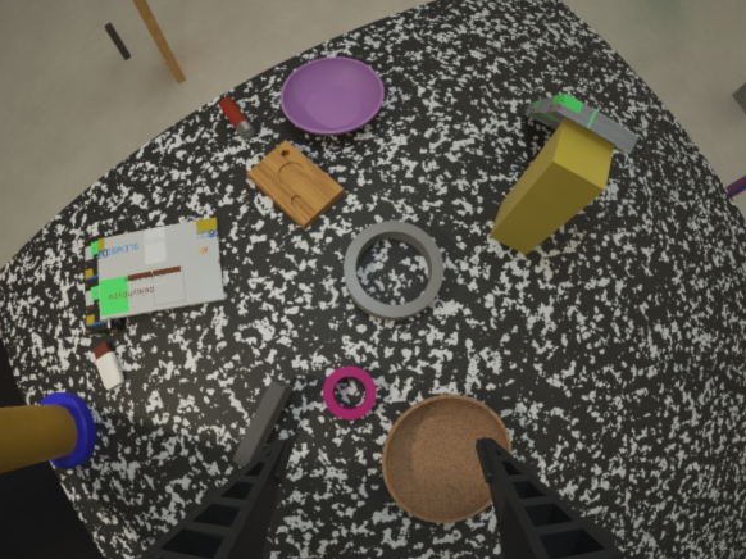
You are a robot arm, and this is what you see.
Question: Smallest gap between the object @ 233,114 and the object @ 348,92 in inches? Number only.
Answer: 1.7

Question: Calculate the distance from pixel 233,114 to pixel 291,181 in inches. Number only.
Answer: 4.8

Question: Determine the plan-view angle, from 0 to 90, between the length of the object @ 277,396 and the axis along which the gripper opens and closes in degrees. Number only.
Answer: 63

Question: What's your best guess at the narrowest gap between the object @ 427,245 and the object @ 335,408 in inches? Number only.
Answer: 2.1

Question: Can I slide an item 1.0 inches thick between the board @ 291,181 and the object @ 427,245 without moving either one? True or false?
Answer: true

